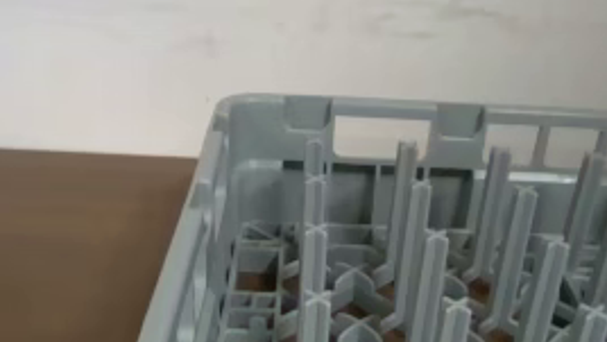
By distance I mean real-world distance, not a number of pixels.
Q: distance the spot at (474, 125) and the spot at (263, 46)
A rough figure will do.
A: It's about 0.20 meters.
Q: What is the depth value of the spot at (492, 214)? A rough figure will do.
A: Around 0.45 meters.
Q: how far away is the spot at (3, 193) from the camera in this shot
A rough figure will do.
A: Roughly 0.56 meters from the viewpoint.
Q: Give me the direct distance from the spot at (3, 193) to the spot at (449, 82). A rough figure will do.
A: Approximately 0.36 meters.
